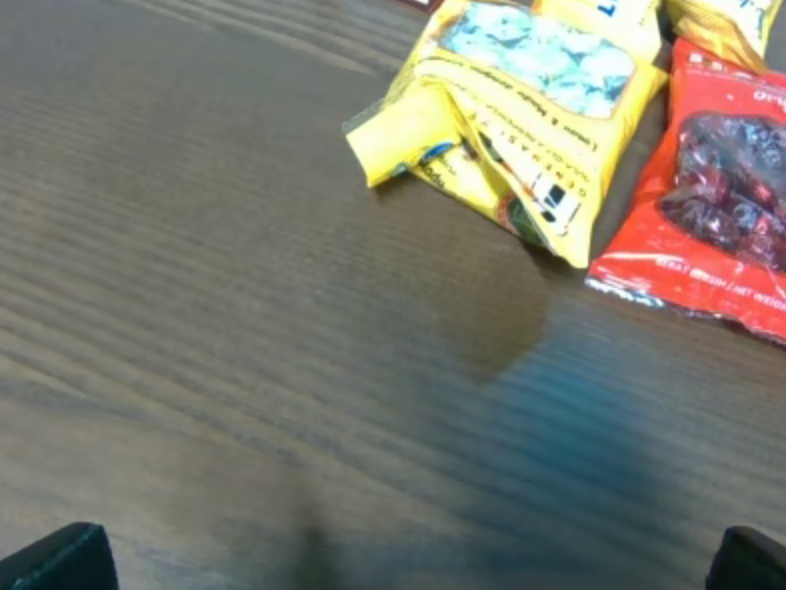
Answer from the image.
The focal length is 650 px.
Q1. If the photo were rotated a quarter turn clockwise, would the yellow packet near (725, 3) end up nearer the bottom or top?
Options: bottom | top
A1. bottom

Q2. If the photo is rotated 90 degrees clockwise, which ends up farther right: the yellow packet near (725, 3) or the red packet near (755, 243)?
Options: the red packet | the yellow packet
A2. the yellow packet

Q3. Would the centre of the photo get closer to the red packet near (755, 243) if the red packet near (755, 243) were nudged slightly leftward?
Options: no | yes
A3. yes

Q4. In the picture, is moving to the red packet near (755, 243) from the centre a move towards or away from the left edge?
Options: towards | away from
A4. away from

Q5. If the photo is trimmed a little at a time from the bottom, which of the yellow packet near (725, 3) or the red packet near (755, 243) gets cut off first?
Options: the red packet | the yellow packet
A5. the red packet

